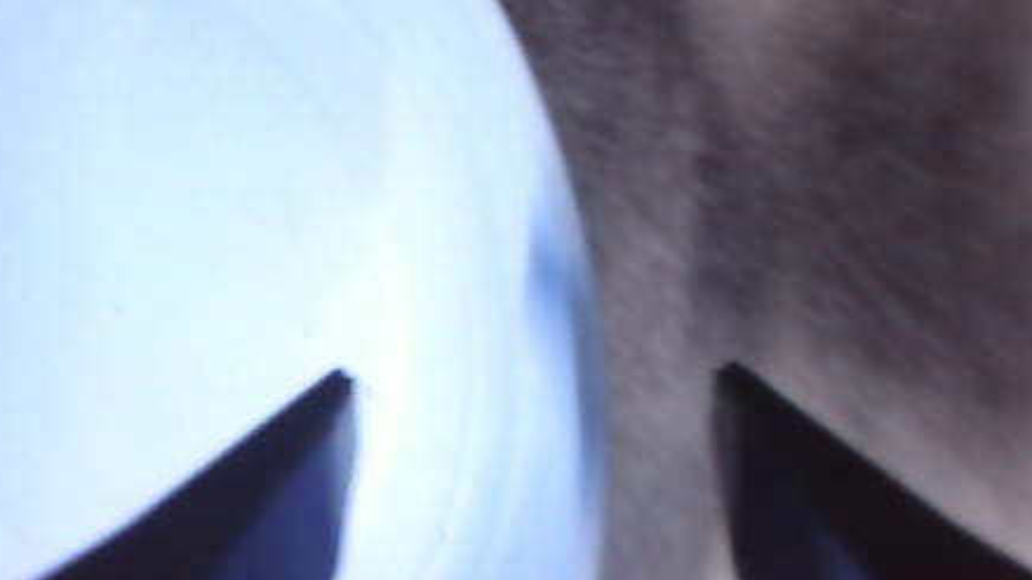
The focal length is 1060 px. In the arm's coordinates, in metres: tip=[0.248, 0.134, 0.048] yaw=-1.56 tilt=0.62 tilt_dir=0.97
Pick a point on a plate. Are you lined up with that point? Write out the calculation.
Plate: at (158, 127)
Going straight down, the gripper lands at: (572, 385)
Offset right in the image ≈ -0.080 m
Offset up in the image ≈ 0.030 m
Image right, in the arm's axes = (cos(yaw), sin(yaw)) = (cos(-1.56), sin(-1.56)) = (0.011, -1.000)
Image up, in the arm's axes = (-sin(yaw), cos(yaw)) = (1.000, 0.011)
Move = offset right × image right + offset up × image up = -0.080 × (0.011, -1.000) + 0.030 × (1.000, 0.011) = (0.029, 0.080) m
New position = tip + move = (0.248, 0.134) + (0.029, 0.080) = (0.277, 0.214) m
Length of the move = √(0.029² + 0.080²) = 0.085 m
Lined up (within 0.02 m)? 0.085 ≥ 0.02, so no
